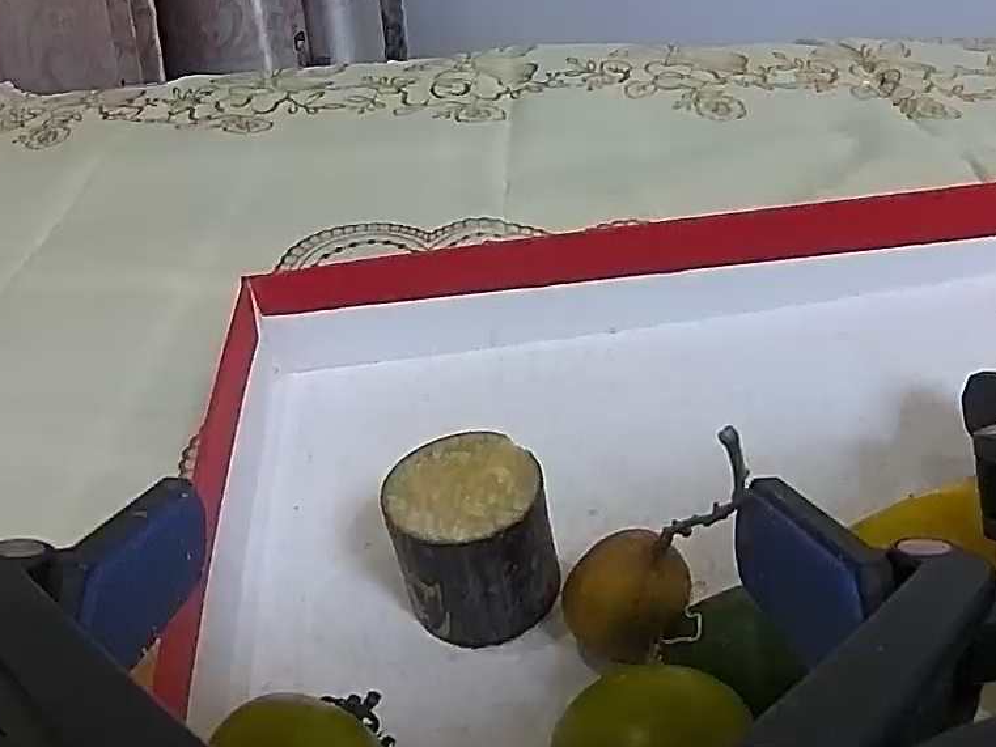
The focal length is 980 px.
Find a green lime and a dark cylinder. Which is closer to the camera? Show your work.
Green lime: pixel (674, 718), depth ~ 14.8 cm
Dark cylinder: pixel (463, 506), depth ~ 19.4 cm
Compare the depths: 14.8 < 19.4
Closer: green lime
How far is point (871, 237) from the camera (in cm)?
30.5
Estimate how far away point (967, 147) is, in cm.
42.2
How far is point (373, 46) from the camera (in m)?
1.12
